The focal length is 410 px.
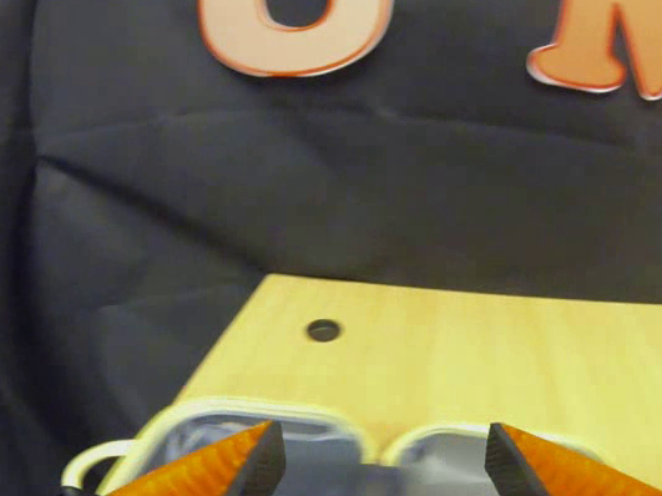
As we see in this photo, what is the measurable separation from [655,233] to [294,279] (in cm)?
66.7

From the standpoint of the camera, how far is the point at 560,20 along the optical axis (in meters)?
0.350

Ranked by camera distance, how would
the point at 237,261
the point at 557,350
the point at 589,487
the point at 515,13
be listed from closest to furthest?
1. the point at 589,487
2. the point at 515,13
3. the point at 557,350
4. the point at 237,261

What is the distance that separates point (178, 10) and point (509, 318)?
30.06 inches

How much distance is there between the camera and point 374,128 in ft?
1.737

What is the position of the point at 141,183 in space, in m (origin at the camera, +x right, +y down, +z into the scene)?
(-0.336, -0.129, 0.641)

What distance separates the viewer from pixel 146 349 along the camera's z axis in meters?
0.771

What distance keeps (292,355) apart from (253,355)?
6.2 cm

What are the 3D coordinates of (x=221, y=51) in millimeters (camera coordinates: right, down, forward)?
(-164, -314, 489)

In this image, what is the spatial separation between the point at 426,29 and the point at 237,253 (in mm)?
532

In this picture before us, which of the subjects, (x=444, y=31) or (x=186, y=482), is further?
(x=444, y=31)

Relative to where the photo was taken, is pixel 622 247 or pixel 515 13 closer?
pixel 515 13

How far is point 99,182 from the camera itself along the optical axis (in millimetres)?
636

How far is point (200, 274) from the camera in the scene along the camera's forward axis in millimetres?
759

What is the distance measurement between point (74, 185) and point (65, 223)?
3.34 inches

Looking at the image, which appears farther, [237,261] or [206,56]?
[237,261]

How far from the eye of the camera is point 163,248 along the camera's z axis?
72.2 cm

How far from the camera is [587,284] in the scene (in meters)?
0.600

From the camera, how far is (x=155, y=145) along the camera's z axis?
1.956ft

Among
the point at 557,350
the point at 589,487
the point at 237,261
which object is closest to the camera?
the point at 589,487

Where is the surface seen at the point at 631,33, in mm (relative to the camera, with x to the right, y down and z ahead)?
(357, -316, 320)

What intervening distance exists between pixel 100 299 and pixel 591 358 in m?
0.900

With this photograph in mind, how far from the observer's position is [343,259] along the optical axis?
70.8 centimetres
